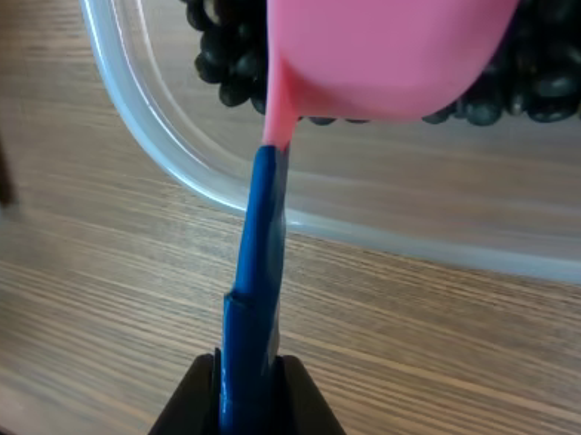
(1) Determine whether the spot at pixel x=76, y=104 is positioned at a distance of less than 310 millimeters from the camera. True or false?
Solution: true
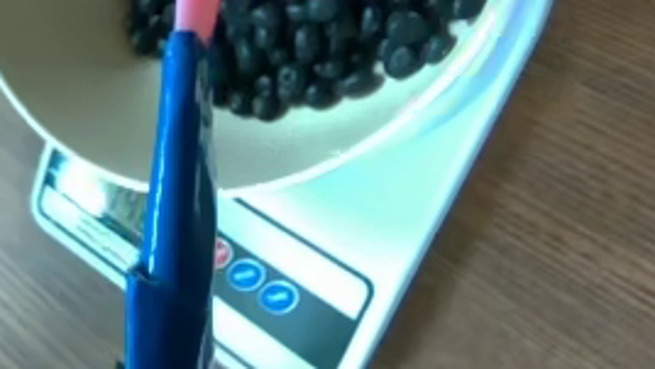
(2) Determine whether the spot at pixel x=460, y=216 is positioned at a distance of less than 100 millimeters from the camera. True or false?
Solution: false
